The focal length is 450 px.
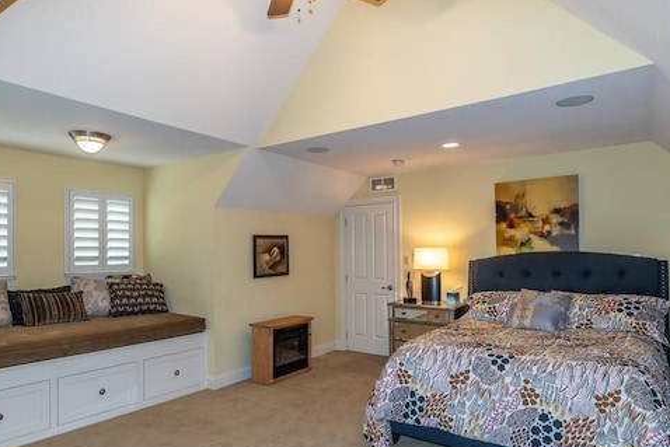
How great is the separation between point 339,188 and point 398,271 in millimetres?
1281

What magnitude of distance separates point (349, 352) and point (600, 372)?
380 centimetres

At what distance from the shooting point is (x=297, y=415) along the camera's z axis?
141 inches

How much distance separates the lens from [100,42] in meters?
2.81

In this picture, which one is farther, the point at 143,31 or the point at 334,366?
the point at 334,366

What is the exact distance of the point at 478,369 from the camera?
2728mm

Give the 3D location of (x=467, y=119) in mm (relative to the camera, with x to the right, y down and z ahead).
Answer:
(987, -768, 3419)

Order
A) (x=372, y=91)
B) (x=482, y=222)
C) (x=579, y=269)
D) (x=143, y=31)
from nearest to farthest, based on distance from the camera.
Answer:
(x=143, y=31), (x=372, y=91), (x=579, y=269), (x=482, y=222)

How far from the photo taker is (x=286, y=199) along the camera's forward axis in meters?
5.20

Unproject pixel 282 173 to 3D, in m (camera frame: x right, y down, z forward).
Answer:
(-0.57, -0.53, 4.80)

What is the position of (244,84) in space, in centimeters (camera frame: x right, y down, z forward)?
(-74, -112, 368)

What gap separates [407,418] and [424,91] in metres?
2.26

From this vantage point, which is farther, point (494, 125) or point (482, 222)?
point (482, 222)

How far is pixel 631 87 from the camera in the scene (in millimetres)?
2783

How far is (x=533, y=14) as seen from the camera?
2.79 m

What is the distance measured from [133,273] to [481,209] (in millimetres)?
4031

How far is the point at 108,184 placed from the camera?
4.93 m

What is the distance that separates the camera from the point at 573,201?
4452mm

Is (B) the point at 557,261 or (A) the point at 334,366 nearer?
(B) the point at 557,261

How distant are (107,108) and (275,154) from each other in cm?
174

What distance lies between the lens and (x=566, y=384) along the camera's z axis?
247 cm

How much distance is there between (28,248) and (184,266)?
1.46 meters

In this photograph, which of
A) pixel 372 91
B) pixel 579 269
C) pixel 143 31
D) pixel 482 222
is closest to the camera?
pixel 143 31
